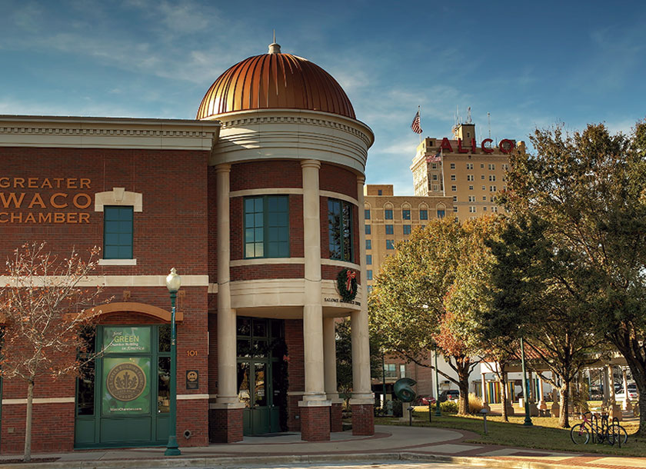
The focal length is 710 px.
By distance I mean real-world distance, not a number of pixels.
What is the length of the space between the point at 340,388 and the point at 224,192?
23.8 metres

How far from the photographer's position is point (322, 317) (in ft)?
84.7

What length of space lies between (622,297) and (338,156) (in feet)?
34.7

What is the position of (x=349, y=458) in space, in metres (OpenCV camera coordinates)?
(0.70, 5.93, 18.89)

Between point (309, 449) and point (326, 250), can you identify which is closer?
point (309, 449)

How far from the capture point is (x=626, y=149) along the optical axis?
2667cm

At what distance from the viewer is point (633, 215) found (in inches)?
963

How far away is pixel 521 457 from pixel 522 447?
3036 mm

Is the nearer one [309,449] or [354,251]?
[309,449]

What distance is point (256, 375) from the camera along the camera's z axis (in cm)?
2688

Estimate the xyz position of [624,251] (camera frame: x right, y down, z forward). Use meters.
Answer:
(10.41, 0.57, 24.69)

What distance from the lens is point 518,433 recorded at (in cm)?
2586

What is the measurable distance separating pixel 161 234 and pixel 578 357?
19.6m

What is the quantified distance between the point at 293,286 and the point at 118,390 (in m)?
6.40

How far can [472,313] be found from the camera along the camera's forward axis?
29.8 m

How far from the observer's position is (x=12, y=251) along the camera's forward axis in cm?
2158

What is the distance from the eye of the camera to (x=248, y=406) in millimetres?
26500

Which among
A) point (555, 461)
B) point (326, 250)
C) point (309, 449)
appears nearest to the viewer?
point (555, 461)

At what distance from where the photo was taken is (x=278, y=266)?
23.9 metres

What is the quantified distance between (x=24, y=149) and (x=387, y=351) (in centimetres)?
2862

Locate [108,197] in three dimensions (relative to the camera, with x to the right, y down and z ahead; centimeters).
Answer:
(-674, -117, 2247)

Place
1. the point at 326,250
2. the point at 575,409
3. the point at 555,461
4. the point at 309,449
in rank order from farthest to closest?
the point at 575,409
the point at 326,250
the point at 309,449
the point at 555,461

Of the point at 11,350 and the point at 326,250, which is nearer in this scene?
the point at 11,350
